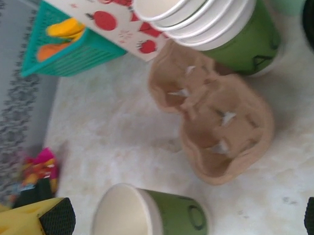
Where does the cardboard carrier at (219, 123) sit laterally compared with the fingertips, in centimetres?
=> Roughly 3.9cm right for the cardboard carrier at (219, 123).
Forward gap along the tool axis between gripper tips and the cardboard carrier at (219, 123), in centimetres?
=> Estimated 20.1cm.
